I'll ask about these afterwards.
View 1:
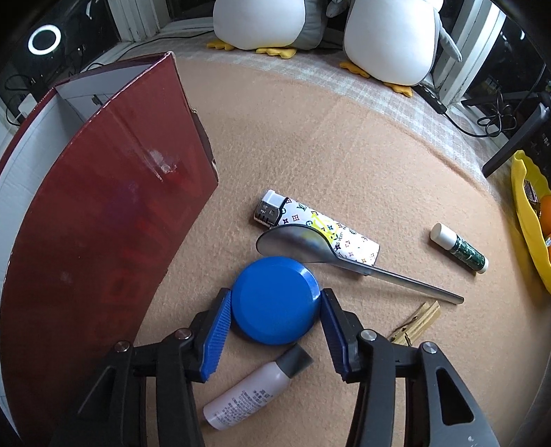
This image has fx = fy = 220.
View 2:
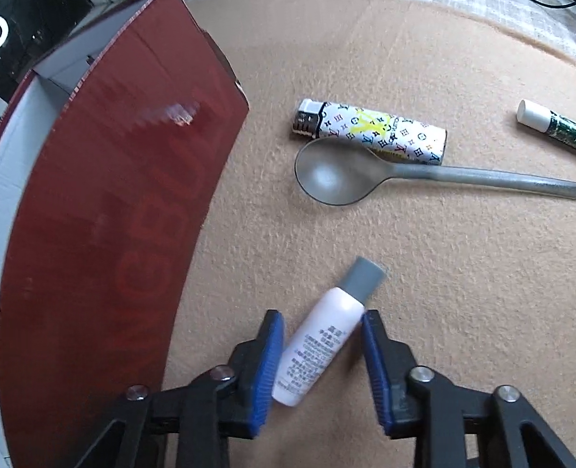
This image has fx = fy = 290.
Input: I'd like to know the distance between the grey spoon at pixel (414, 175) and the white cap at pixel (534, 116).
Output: 8.8 centimetres.
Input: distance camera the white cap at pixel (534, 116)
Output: 11.2 centimetres.
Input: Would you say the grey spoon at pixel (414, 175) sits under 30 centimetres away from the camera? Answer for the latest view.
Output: Yes.
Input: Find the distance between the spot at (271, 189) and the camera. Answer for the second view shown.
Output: 15.6 centimetres.
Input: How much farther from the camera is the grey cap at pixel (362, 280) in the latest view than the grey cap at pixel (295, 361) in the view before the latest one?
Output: 2.1 centimetres.
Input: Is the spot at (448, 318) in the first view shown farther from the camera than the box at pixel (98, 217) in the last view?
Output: Yes.
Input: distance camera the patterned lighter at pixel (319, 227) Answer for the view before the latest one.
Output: 12.9 centimetres.
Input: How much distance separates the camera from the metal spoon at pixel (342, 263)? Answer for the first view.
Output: 12.1 centimetres.
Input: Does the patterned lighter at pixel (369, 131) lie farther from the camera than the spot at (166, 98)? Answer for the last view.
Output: Yes.
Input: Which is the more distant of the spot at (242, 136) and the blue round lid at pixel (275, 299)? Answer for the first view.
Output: The spot at (242, 136).
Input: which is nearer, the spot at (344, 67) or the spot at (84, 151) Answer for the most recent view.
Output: The spot at (84, 151).
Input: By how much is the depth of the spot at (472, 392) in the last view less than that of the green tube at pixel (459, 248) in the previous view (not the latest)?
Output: 6.0 centimetres.
